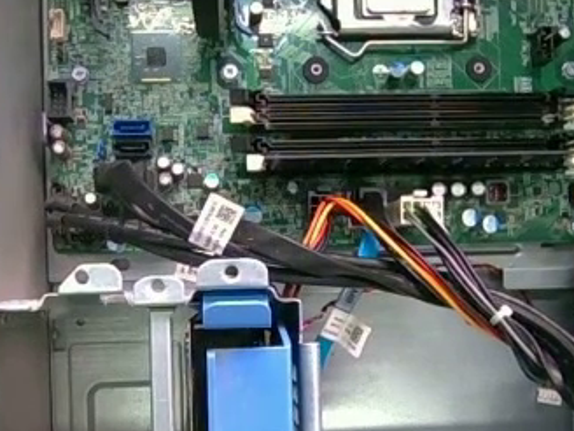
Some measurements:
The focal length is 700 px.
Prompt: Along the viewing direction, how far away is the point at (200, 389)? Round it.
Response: 17 cm

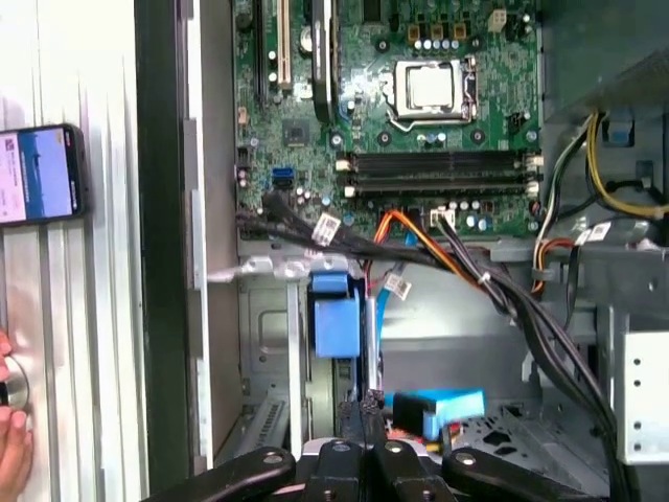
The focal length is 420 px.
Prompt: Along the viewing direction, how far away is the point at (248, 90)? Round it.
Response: 33 cm

